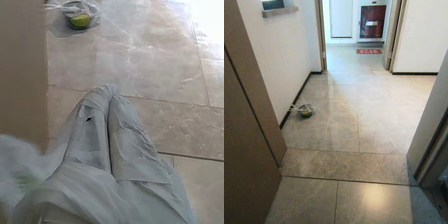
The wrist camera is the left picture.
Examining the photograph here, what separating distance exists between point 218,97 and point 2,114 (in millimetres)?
945

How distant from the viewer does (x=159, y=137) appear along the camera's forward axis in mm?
1050

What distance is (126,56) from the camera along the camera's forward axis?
1.353 metres

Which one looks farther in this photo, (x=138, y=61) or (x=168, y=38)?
(x=168, y=38)

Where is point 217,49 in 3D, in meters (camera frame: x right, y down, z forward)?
(0.474, -0.286, 1.462)

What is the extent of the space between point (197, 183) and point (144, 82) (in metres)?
0.464

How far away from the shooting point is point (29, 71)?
2.095ft

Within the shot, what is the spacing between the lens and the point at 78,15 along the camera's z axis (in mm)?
1388

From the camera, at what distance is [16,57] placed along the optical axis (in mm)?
534

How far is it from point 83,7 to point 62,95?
19.82 inches

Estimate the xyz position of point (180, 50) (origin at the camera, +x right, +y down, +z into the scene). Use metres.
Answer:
(0.303, -0.276, 1.427)

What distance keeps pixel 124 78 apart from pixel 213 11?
0.785 metres

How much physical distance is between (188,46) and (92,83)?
53.2 centimetres

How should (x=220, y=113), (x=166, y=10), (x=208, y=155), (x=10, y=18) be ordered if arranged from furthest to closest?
1. (x=166, y=10)
2. (x=220, y=113)
3. (x=208, y=155)
4. (x=10, y=18)

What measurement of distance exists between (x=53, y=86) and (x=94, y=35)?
16.06 inches

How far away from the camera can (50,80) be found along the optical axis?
3.895 feet

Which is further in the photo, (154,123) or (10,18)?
(154,123)

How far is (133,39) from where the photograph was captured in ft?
4.766

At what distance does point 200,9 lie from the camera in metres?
1.715

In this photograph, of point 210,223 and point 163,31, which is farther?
point 163,31

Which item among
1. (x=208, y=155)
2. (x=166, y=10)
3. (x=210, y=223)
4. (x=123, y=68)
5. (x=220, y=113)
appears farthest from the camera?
(x=166, y=10)

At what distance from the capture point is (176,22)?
5.243 feet

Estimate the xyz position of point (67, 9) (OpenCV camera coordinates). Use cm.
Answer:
(-20.9, -46.5, 137.0)
